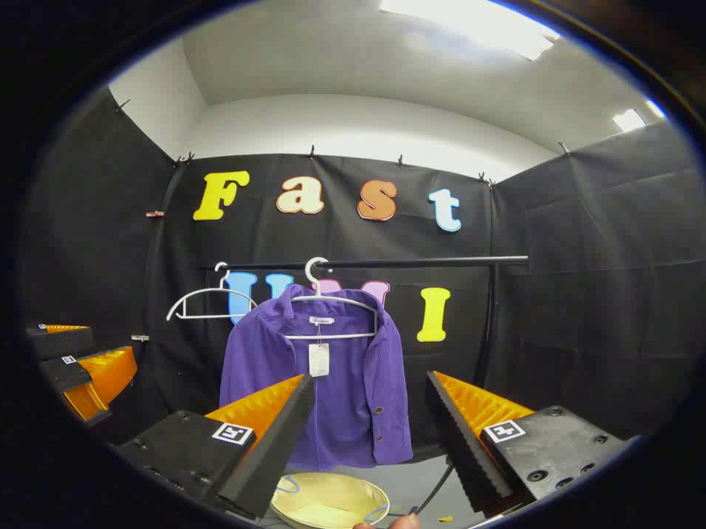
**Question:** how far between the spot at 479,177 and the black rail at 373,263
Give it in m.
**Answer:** Estimated: 1.272 metres.

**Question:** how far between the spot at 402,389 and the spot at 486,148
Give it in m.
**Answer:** Estimated: 2.006 metres.

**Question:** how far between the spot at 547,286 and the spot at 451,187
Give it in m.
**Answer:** Estimated: 0.783 metres.

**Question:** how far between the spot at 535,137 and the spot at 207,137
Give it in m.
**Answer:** Estimated: 2.914 metres.

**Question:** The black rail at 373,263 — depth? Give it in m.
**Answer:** That's 0.442 metres.

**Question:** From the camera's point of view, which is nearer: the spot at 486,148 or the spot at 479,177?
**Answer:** I'd say the spot at 479,177.

